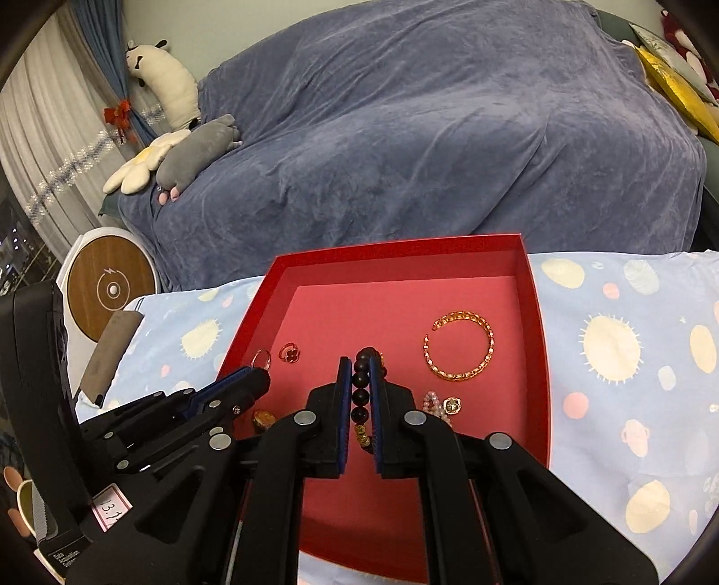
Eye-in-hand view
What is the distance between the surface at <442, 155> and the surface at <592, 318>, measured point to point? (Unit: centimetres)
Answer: They're about 50.4 centimetres apart.
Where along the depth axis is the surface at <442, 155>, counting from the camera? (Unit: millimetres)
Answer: Maybe 556 millimetres.
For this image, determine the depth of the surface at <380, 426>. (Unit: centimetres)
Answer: About 7.8 centimetres.
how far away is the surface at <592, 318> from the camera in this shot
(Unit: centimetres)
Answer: I'd estimate 17.7 centimetres.
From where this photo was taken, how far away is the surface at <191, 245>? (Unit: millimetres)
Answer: The surface at <191, 245> sits about 907 millimetres away.
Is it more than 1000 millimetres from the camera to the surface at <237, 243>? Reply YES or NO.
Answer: NO
